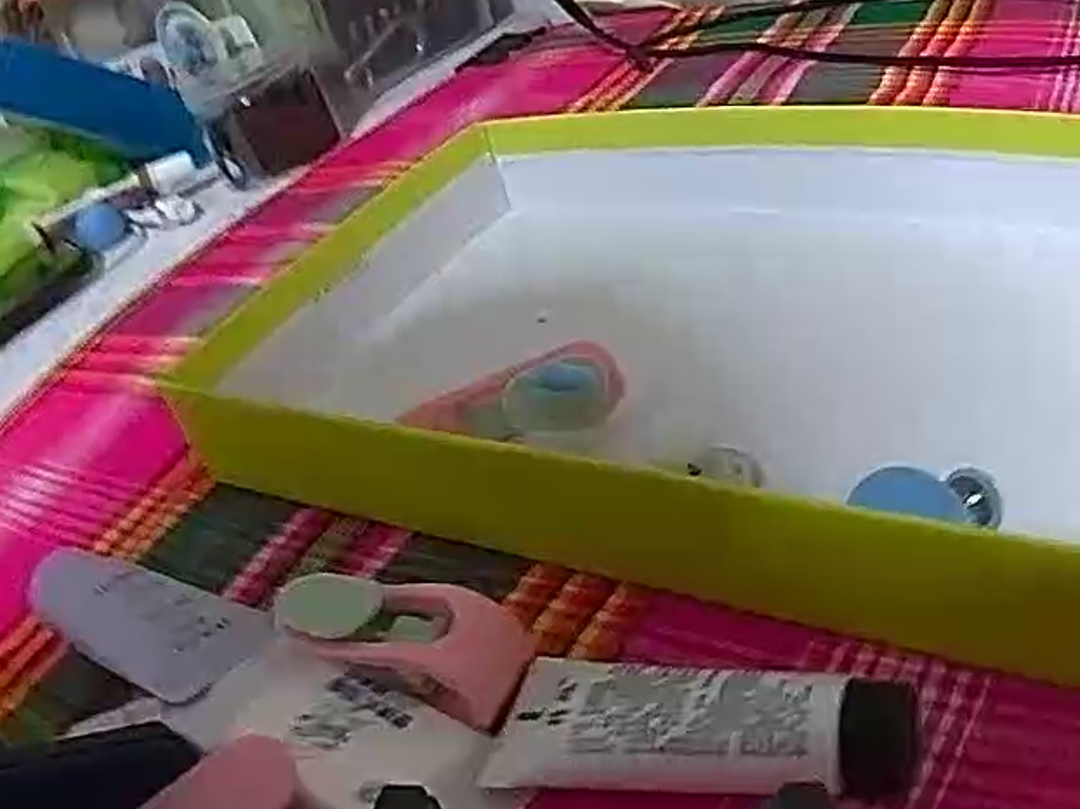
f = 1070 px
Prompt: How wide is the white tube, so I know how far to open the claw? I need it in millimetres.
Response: 20

